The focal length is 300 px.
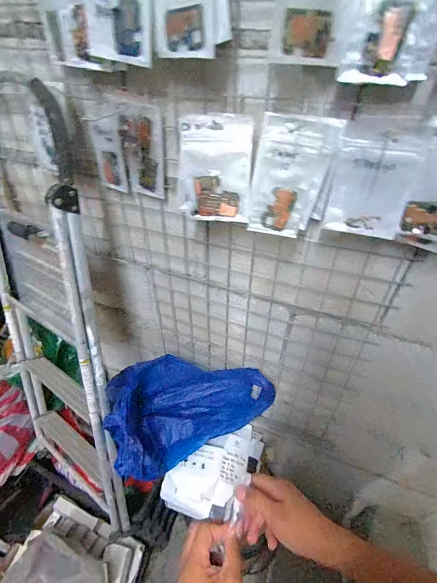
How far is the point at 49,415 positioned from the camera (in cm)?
109.7

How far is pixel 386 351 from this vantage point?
65.9 cm

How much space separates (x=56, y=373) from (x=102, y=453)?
0.357m

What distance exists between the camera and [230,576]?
13.64 inches

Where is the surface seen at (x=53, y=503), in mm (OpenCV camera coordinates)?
(-771, 992, 1384)

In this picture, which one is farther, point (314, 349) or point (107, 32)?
point (314, 349)

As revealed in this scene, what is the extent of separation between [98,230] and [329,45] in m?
0.615

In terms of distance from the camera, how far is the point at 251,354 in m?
0.833

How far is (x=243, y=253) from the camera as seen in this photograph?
0.652 m

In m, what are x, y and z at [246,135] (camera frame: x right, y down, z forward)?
(0.040, -0.223, 0.423)

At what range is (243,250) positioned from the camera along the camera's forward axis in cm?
64.8

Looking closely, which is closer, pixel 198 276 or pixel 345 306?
pixel 345 306

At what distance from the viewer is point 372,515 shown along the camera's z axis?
100.7cm

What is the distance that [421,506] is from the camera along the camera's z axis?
91.8cm

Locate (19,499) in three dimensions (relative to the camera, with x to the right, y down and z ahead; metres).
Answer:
(-0.860, 0.902, 1.281)

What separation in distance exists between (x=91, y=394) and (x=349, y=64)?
30.89 inches

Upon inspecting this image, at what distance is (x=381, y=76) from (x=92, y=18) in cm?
40.1

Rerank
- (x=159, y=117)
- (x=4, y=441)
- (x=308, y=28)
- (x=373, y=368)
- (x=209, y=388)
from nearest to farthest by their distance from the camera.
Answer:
(x=308, y=28) → (x=159, y=117) → (x=373, y=368) → (x=209, y=388) → (x=4, y=441)

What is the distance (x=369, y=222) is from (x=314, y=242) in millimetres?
129

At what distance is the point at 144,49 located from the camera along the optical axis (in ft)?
1.393

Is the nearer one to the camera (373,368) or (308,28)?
(308,28)

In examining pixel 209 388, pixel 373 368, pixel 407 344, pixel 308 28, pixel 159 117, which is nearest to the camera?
pixel 308 28

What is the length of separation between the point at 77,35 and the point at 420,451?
119.4 cm
